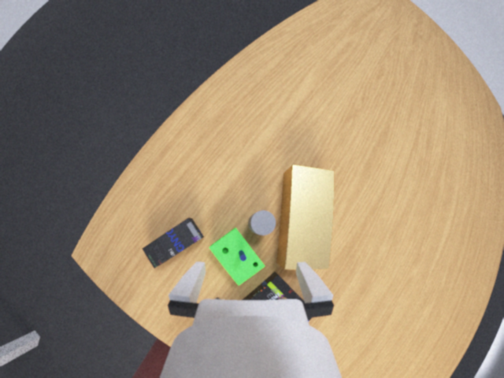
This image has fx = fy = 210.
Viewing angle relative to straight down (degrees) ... 11
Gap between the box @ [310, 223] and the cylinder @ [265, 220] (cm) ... 1.6
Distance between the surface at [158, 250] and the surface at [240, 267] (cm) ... 11.4
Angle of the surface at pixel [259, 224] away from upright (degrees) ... 90
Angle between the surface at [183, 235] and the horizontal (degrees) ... 0
